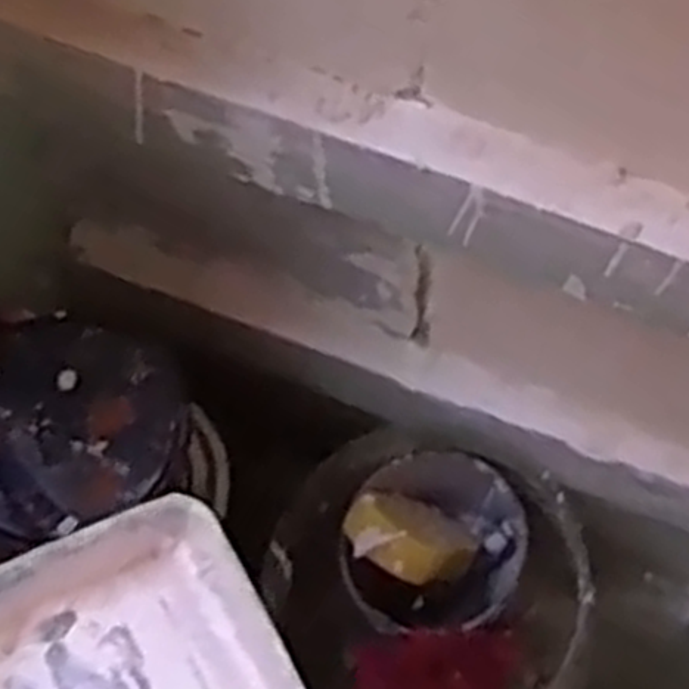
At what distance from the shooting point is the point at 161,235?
92.5 centimetres

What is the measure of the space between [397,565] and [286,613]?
4.80 inches

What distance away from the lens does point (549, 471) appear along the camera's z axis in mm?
867

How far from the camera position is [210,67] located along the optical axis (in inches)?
26.78

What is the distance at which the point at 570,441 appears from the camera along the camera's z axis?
0.848 metres

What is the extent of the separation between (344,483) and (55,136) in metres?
0.341

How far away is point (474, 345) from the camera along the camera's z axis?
879 mm

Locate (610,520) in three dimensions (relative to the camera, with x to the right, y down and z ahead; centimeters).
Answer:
(24.4, 16.0, 107.2)

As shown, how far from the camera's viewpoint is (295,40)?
66.8 cm

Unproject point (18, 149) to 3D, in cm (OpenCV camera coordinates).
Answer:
(-21.5, -13.1, 80.2)

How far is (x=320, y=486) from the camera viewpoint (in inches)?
36.82

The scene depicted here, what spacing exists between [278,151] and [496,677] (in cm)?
43.4

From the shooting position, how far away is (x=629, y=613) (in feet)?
3.578

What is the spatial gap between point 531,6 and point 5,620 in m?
0.370

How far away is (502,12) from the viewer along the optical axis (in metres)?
0.571

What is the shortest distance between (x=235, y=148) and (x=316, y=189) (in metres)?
0.053

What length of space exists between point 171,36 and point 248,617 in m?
0.336

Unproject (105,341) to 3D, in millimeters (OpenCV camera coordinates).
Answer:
(-149, -3, 770)
